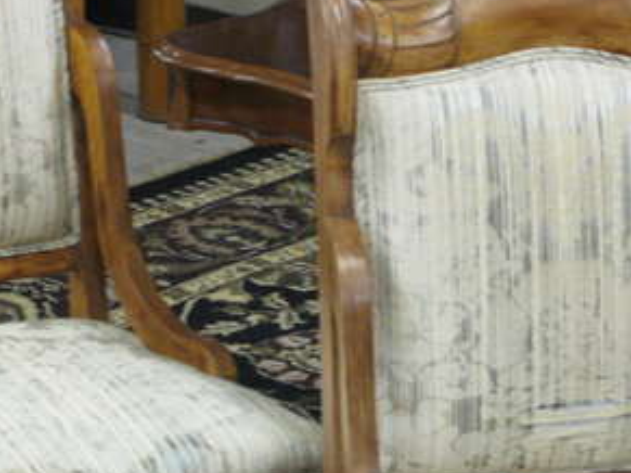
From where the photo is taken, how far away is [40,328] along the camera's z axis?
2421 mm

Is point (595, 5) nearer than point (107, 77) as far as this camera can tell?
Yes

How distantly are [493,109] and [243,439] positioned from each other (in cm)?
51

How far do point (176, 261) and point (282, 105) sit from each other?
169cm

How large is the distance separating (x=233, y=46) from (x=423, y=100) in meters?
0.79

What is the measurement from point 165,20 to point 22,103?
2815 millimetres

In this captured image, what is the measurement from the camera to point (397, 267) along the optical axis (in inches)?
74.1

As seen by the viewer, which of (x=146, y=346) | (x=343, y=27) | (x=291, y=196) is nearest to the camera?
(x=343, y=27)

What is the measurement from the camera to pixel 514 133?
1.89 meters

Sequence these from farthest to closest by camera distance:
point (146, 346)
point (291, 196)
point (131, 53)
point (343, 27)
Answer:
point (131, 53) > point (291, 196) > point (146, 346) > point (343, 27)

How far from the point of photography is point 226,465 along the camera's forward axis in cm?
212

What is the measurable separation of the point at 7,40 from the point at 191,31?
38 cm

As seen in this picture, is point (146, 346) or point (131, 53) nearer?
point (146, 346)

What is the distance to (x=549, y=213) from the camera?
75.0 inches

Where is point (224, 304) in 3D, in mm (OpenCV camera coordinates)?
(-187, 140, 3917)

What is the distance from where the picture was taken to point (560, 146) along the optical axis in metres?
1.90

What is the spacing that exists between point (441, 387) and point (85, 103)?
744mm

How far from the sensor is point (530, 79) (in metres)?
1.91

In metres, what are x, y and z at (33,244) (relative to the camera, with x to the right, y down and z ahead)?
(-0.36, 0.01, 2.46)

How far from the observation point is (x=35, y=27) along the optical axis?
241 cm

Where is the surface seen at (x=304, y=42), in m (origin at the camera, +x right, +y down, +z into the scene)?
(-0.02, -0.27, 2.65)

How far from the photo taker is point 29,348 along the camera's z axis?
92.3 inches

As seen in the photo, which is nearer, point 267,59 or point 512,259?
point 512,259
